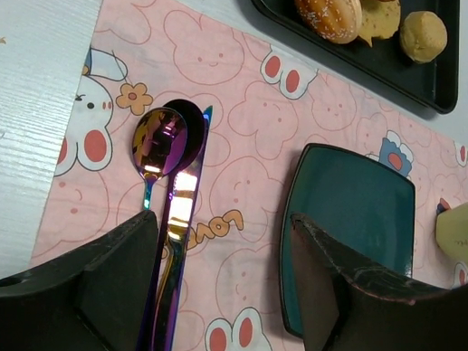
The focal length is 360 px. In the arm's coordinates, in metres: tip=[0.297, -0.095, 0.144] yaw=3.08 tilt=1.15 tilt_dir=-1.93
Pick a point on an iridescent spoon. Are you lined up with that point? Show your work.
Iridescent spoon: pixel (157, 145)
Going straight down, the gripper lands at: (130, 229)
Error right in the image ~ 0.007 m
Error up in the image ~ 0.057 m
Image right, in the arm's axes = (cos(yaw), sin(yaw)) = (cos(3.08), sin(3.08)) = (-0.998, 0.062)
Image up, in the arm's axes = (-sin(yaw), cos(yaw)) = (-0.062, -0.998)
Move = error right * image right + error up * image up = 0.007 * (-0.998, 0.062) + 0.057 * (-0.062, -0.998) = (-0.011, -0.056) m
New position = tip + move = (0.297, -0.095) + (-0.011, -0.056) = (0.286, -0.151) m
Length of the move = sqrt((-0.011)**2 + (-0.056)**2) = 0.057 m
Lined up (within 0.02 m)? 0.057 >= 0.02, so no
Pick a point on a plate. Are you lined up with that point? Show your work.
Plate: pixel (350, 213)
Going straight down, the gripper lands at: (130, 229)
Error right in the image ~ 0.213 m
Error up in the image ~ 0.020 m
Image right, in the arm's axes = (cos(yaw), sin(yaw)) = (cos(3.08), sin(3.08)) = (-0.998, 0.062)
Image up, in the arm's axes = (-sin(yaw), cos(yaw)) = (-0.062, -0.998)
Move = error right * image right + error up * image up = 0.213 * (-0.998, 0.062) + 0.020 * (-0.062, -0.998) = (-0.214, -0.007) m
New position = tip + move = (0.297, -0.095) + (-0.214, -0.007) = (0.083, -0.102) m
Length of the move = sqrt((-0.214)**2 + (-0.007)**2) = 0.214 m
Lined up (within 0.02 m)? 0.214 >= 0.02, so no
